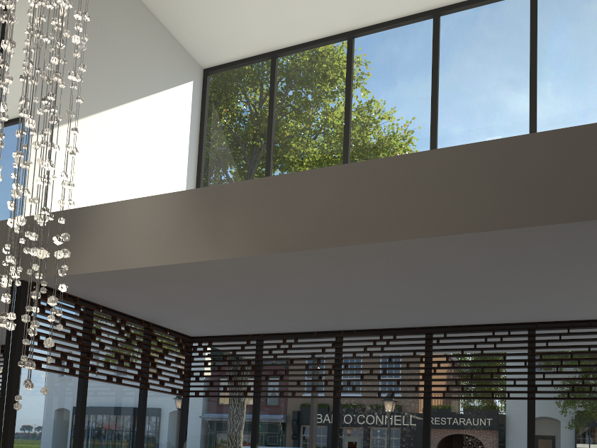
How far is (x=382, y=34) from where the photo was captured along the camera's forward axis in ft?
22.6

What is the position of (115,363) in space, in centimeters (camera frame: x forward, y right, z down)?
(546, -168, 124)

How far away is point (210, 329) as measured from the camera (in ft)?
19.9

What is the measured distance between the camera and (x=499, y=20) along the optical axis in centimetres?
641

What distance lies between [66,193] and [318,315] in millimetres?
2350

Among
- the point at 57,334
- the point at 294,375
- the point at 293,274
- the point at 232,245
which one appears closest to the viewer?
the point at 232,245

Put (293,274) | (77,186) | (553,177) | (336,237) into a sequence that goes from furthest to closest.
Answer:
1. (77,186)
2. (293,274)
3. (336,237)
4. (553,177)

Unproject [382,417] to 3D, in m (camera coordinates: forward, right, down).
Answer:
(5.45, 0.79, 1.75)

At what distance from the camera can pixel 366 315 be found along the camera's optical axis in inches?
205

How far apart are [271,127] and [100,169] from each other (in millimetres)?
2041

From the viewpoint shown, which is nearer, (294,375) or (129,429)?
(129,429)

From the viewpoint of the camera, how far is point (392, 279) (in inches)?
166

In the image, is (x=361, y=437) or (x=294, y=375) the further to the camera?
(x=294, y=375)

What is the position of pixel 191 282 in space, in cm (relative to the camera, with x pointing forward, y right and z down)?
(447, -77, 41)

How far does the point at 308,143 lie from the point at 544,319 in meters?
3.03

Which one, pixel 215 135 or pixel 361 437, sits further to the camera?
pixel 215 135

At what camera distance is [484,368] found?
5250 mm

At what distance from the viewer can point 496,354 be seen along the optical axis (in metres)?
5.20

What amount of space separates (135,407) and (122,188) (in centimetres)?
208

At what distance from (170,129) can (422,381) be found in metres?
3.73

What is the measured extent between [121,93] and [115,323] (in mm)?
2194

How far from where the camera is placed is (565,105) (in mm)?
5863

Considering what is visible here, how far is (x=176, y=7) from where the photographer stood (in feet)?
22.3
